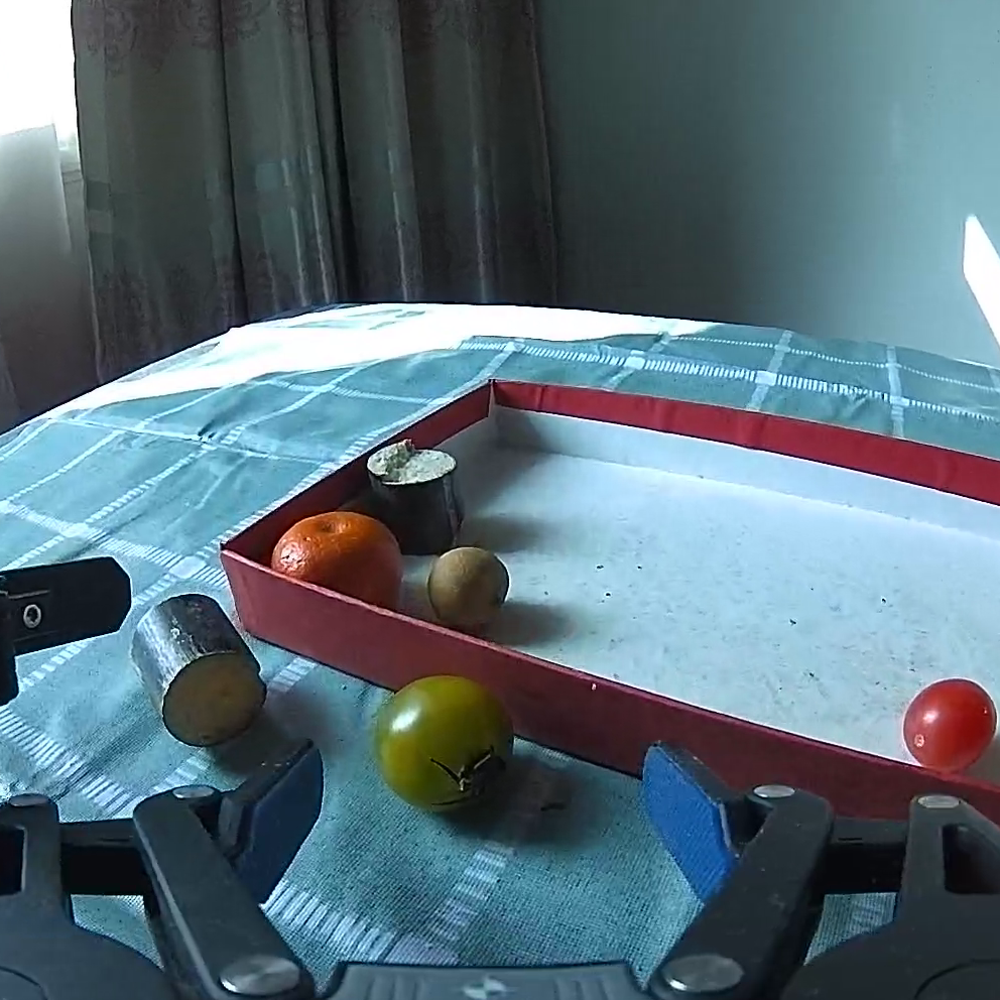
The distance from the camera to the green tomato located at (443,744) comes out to 17.1cm.
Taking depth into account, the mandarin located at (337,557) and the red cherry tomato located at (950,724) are 18.7cm apart.
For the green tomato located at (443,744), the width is 3.4cm.
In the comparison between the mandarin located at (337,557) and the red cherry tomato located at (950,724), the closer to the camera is the red cherry tomato.
